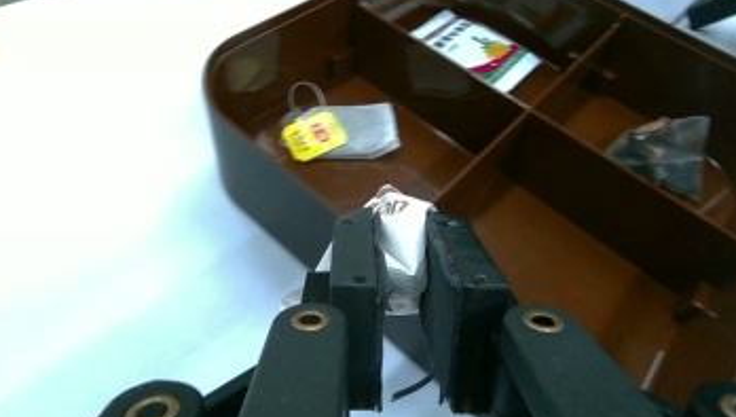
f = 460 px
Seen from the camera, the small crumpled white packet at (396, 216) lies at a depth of 10.9 cm.
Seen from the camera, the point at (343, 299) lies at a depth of 7.6 cm.
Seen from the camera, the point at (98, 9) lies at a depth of 31.7 cm.
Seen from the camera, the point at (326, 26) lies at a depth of 27.2 cm.
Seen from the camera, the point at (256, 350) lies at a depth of 19.9 cm.
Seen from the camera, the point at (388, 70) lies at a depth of 28.9 cm.
